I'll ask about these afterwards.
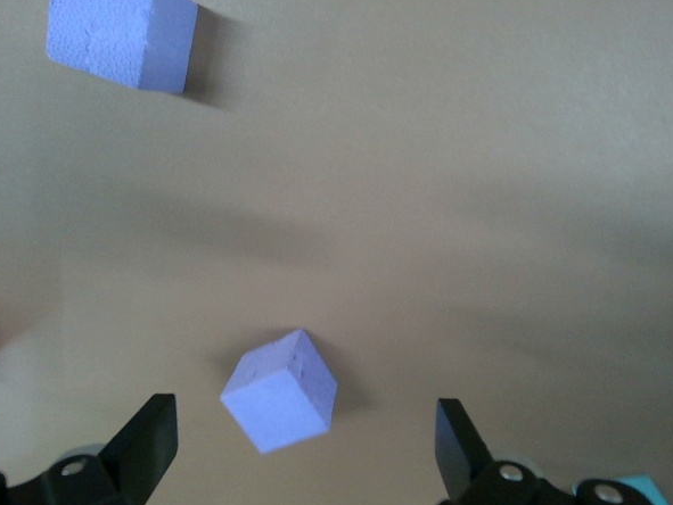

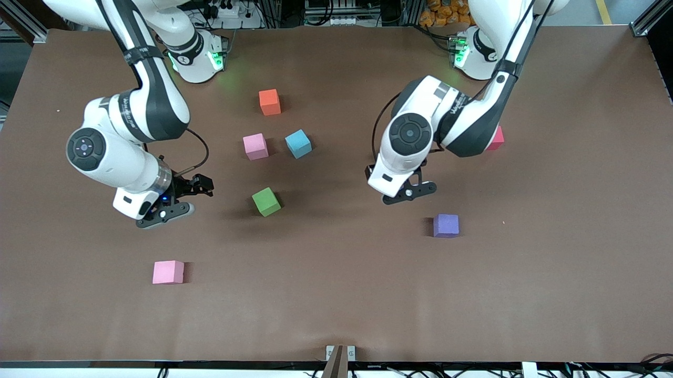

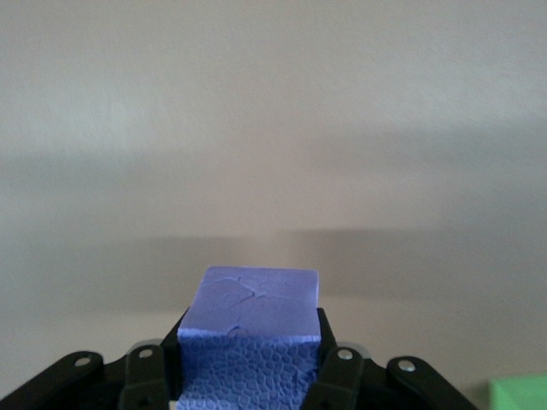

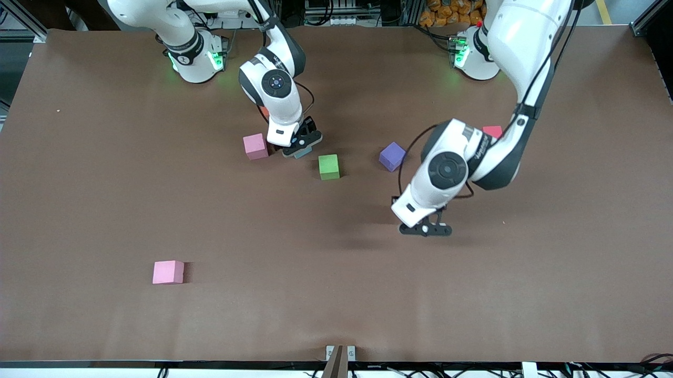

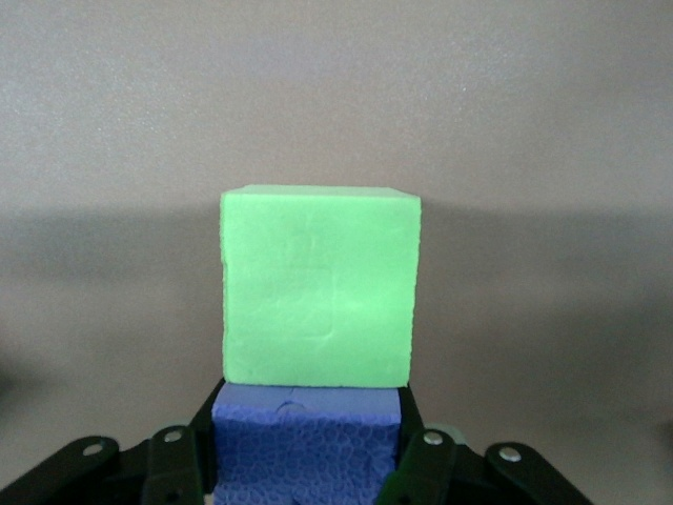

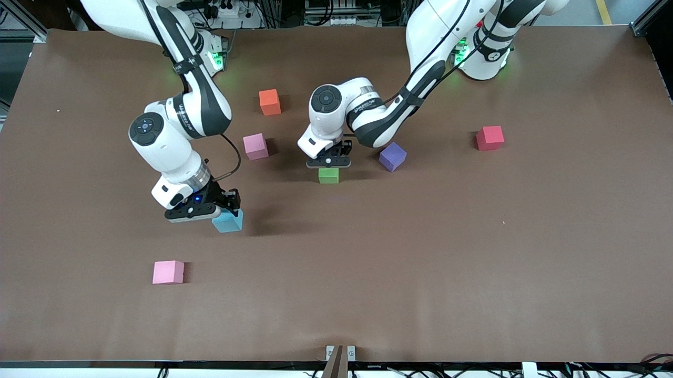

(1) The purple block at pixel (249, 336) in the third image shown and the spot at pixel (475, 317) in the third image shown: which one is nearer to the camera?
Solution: purple block at pixel (249, 336) in the third image shown
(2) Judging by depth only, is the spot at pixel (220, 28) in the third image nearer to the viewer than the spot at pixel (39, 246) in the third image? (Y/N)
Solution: Y
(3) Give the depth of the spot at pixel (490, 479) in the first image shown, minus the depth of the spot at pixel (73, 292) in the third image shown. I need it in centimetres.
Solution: -18.8
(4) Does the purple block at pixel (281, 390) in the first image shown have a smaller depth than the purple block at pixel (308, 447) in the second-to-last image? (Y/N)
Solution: N
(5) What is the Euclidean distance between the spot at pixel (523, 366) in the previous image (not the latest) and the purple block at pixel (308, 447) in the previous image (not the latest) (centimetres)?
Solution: 12.1
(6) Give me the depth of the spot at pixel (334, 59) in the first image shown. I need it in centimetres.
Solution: 29.7
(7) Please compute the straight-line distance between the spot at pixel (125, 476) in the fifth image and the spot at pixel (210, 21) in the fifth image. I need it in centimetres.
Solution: 15.9
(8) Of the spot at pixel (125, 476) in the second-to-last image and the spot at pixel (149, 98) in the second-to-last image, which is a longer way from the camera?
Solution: spot at pixel (149, 98) in the second-to-last image
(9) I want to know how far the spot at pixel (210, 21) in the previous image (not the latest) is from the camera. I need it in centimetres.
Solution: 15.9
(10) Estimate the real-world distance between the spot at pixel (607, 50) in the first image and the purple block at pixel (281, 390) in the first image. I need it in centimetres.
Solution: 31.3
